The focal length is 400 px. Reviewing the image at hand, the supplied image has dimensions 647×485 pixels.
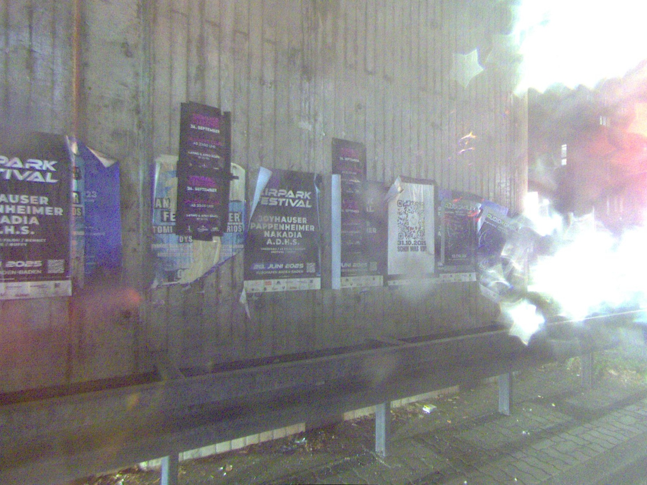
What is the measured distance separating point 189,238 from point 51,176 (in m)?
0.77

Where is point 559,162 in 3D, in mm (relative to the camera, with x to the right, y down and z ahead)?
(25862, -8447, 43132)

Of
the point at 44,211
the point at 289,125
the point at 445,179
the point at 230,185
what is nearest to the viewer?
the point at 44,211

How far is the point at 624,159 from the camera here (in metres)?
51.0

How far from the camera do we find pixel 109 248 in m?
2.34

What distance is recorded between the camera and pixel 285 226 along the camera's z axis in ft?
9.42

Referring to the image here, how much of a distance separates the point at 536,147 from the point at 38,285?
4.48 m

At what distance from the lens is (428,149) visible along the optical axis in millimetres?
3626

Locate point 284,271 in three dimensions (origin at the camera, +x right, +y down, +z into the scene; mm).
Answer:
(-281, 203, 2862)

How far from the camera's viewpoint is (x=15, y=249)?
206cm

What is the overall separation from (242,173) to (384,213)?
1256 mm

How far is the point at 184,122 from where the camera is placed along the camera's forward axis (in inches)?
98.2

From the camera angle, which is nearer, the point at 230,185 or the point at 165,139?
the point at 165,139

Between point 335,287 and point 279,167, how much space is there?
0.96 m

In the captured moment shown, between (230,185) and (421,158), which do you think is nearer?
(230,185)

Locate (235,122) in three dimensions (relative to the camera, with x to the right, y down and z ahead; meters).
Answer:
(-0.59, -0.78, 2.70)

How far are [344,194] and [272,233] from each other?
68 centimetres

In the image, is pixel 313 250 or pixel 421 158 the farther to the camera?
pixel 421 158

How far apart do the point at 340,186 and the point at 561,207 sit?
47.6 metres

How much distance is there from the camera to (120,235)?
2.37 metres

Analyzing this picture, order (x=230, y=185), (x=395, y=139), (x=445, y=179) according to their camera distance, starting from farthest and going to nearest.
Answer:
(x=445, y=179) → (x=395, y=139) → (x=230, y=185)

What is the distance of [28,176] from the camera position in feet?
6.93

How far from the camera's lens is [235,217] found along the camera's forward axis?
2.70 m
